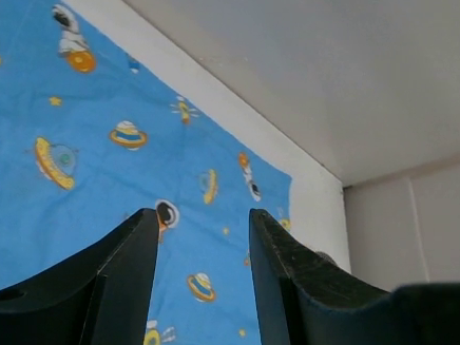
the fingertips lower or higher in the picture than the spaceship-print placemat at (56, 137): Lower.
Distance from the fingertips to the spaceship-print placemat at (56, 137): 312 mm.
